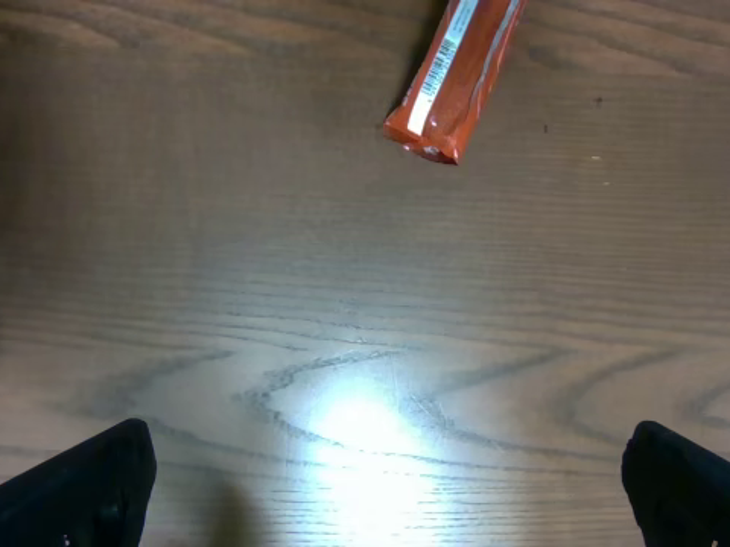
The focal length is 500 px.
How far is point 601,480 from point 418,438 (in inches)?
5.41

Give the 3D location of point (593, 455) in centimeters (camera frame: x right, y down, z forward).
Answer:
(16.2, 12.9, 34.0)

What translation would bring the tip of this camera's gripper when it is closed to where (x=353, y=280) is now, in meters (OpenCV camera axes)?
(-0.011, -0.030, 0.222)

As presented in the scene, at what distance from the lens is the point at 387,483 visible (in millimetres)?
340

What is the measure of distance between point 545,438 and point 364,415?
0.128 meters

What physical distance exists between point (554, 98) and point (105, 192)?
0.922 feet

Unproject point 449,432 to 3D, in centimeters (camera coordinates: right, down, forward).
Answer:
(5.8, 10.9, 33.5)

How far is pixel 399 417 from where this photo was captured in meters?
0.332

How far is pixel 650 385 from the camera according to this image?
13.09 inches

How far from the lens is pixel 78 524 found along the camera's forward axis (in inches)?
3.10

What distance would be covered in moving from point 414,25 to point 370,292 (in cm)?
16.5

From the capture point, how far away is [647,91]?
0.990 ft

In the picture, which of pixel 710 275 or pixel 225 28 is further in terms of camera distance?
pixel 710 275

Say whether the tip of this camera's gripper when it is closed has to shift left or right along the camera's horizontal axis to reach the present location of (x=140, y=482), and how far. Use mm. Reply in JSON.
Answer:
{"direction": "left", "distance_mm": 46}

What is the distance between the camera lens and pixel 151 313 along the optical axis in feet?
1.042

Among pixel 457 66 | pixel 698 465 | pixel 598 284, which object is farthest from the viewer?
pixel 598 284

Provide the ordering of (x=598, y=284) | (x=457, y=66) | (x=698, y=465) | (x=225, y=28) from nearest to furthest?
(x=698, y=465) → (x=457, y=66) → (x=225, y=28) → (x=598, y=284)

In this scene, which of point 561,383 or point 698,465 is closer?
point 698,465

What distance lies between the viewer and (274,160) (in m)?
0.304

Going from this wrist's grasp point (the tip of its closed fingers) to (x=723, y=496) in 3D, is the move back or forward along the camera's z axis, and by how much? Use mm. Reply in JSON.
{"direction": "back", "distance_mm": 30}

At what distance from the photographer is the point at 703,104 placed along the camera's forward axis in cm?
30.4

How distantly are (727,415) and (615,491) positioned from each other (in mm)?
97

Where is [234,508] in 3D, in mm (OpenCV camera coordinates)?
(-89, 161, 340)

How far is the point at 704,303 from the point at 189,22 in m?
0.375

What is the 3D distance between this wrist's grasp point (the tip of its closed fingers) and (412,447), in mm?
257

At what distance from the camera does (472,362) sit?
327 mm

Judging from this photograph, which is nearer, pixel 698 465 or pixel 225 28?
pixel 698 465
